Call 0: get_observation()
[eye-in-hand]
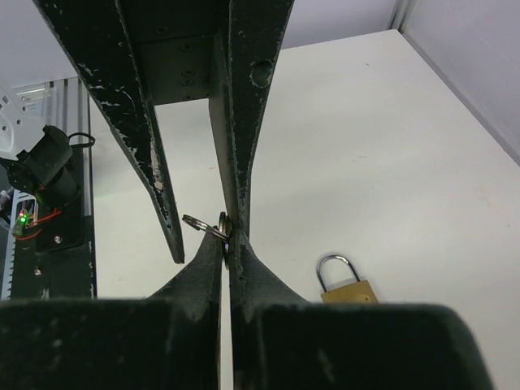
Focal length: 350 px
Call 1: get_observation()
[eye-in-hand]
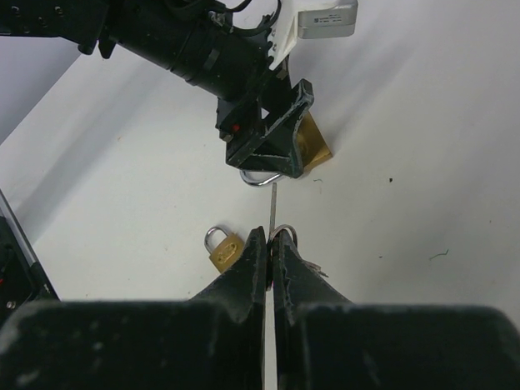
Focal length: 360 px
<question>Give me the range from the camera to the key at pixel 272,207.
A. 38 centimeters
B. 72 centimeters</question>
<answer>A</answer>
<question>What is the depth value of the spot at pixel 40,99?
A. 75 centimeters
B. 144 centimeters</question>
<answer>A</answer>
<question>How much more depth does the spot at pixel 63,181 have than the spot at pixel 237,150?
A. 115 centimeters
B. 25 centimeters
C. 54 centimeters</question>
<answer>B</answer>
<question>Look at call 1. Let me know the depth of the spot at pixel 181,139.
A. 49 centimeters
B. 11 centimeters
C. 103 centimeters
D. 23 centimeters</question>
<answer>A</answer>
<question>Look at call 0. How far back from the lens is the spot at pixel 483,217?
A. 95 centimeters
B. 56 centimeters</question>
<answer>B</answer>
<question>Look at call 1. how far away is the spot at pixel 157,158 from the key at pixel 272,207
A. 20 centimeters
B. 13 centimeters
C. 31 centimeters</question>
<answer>A</answer>
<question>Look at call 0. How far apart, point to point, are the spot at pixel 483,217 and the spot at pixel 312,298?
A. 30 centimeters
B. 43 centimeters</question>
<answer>A</answer>
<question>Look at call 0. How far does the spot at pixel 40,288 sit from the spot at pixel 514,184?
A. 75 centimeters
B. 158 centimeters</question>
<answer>A</answer>
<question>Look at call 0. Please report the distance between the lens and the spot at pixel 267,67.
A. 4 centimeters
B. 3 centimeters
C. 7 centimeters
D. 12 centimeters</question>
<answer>D</answer>
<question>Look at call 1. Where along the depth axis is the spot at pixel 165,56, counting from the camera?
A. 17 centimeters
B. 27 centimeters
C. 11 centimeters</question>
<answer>B</answer>
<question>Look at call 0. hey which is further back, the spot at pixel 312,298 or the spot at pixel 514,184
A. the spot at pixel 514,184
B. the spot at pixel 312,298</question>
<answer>A</answer>
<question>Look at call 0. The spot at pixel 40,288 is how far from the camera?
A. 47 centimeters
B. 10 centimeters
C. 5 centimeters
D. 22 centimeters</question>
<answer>A</answer>
